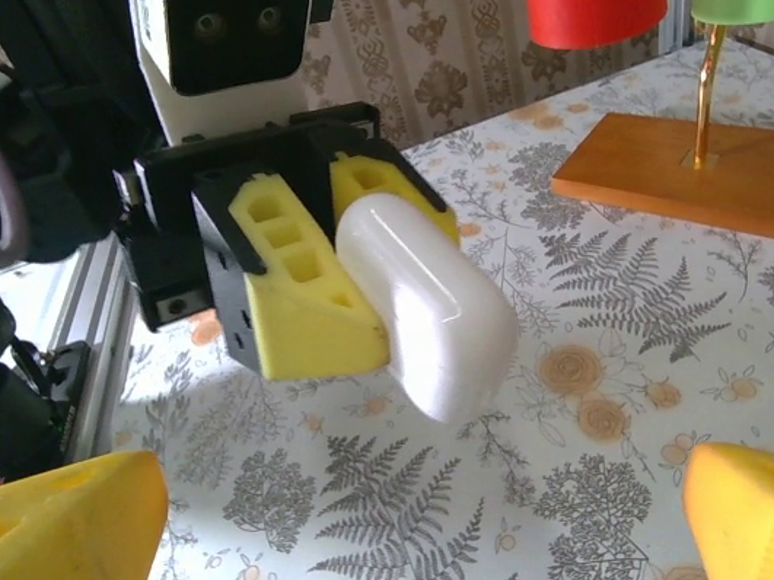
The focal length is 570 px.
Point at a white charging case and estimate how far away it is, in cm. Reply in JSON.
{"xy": [429, 305], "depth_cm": 12.3}
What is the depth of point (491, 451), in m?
0.337
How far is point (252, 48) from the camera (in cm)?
16.1
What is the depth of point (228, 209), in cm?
15.6
